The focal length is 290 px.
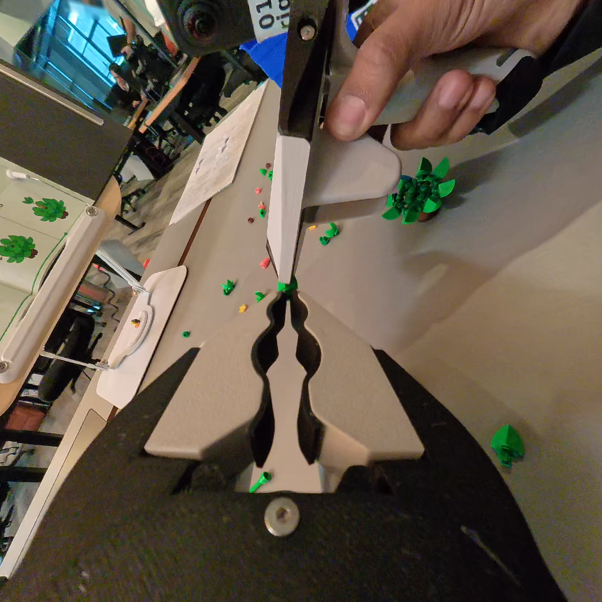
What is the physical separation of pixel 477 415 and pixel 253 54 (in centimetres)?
46.0

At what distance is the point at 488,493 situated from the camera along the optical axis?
5.7 cm

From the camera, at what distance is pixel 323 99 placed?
0.14 metres

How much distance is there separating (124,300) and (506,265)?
3.55 metres

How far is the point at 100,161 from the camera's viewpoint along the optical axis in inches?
14.47

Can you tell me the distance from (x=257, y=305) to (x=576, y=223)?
0.540 ft

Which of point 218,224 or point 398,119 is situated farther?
point 218,224

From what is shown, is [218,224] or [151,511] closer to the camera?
[151,511]

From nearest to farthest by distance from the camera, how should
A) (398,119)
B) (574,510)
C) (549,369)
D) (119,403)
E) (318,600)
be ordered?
(318,600), (574,510), (549,369), (398,119), (119,403)

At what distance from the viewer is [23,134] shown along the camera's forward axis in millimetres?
338

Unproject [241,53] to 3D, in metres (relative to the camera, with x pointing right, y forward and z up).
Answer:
(-0.393, 1.968, 1.596)

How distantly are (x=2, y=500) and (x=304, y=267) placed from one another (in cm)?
237.7

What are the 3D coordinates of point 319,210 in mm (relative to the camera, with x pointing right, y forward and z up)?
(10, 170, 51)

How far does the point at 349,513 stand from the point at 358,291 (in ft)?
0.59

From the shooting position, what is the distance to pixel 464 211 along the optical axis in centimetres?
19.7

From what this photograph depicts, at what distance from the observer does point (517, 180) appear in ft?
0.61

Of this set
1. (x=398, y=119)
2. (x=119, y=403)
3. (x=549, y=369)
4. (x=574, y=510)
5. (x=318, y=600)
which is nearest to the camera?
(x=318, y=600)

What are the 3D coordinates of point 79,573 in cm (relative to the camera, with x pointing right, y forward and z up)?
(-3.3, 4.0, -4.1)

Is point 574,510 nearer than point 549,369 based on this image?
Yes

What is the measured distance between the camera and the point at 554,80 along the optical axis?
0.20m

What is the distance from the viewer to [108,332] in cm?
289.9

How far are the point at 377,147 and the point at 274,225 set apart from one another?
59 mm

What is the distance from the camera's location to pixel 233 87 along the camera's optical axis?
203.7 cm
